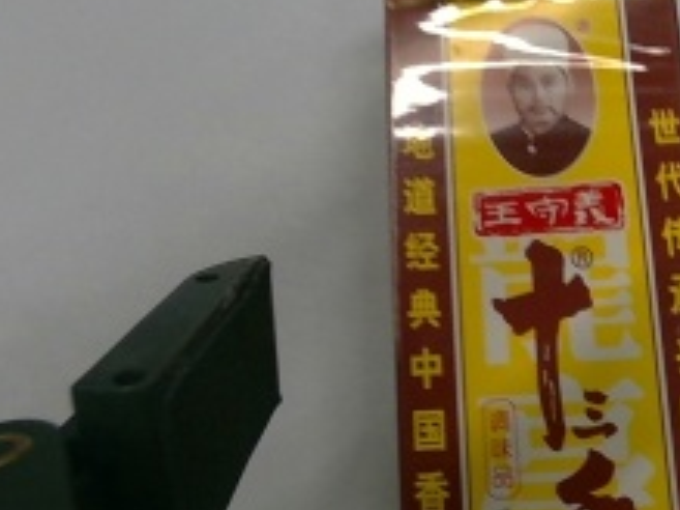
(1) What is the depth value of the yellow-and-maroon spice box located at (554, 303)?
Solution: Maybe 11.2 centimetres.
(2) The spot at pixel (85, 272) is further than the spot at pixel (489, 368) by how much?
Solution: Just about 5.6 centimetres.
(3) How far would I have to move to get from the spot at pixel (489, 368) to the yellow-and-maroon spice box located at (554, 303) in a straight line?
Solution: It comes to 1.6 centimetres.
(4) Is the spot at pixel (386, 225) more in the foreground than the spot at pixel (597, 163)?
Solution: No.
